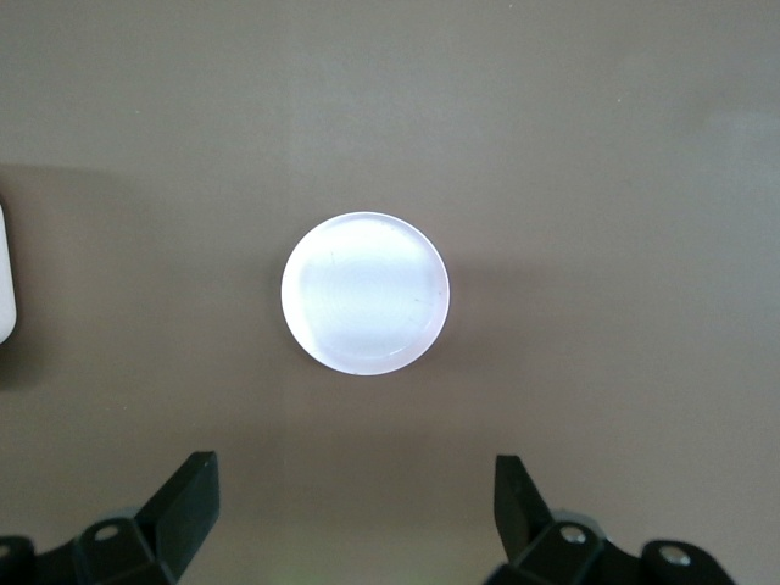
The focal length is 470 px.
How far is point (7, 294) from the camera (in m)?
0.508
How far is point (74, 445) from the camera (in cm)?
57.5
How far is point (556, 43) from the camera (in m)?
0.486
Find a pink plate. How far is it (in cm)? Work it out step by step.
Location: (365, 294)
Edge pixels: (280, 294), (449, 294)
Apparent size = 449 - 280 = 169 px
Actual size: about 18.7 cm
Distance from the camera = focal length * actual size / apparent size = 470 * 18.7 / 169 = 52.0 cm
